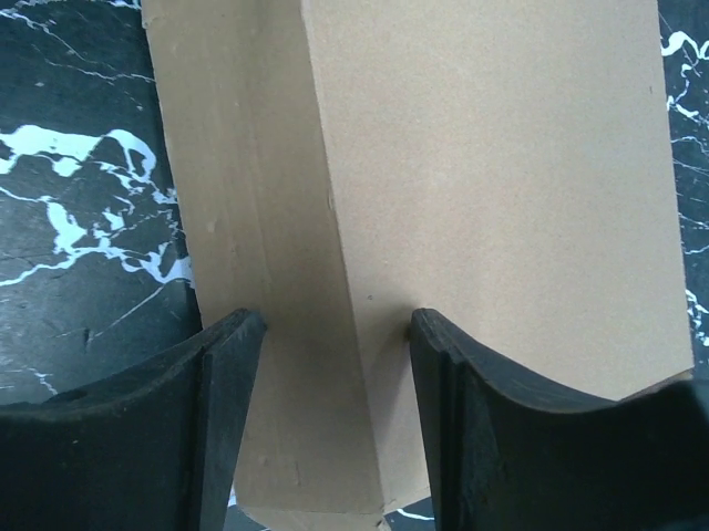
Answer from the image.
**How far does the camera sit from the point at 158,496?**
Roughly 7.2cm

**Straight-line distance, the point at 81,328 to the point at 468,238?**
Roughly 15.0cm

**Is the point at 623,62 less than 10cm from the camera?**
No

